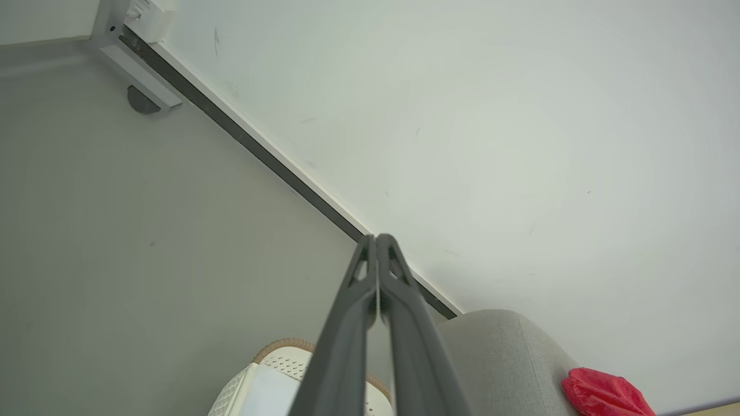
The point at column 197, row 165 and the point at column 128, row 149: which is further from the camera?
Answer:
The point at column 197, row 165
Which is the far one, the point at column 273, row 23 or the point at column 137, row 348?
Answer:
The point at column 273, row 23
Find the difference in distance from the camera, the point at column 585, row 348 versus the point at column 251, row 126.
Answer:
Around 317 mm
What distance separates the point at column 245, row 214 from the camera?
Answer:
Around 655 mm
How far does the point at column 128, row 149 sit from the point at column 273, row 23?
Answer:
Around 391 mm
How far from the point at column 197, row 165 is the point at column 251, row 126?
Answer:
Around 173 mm
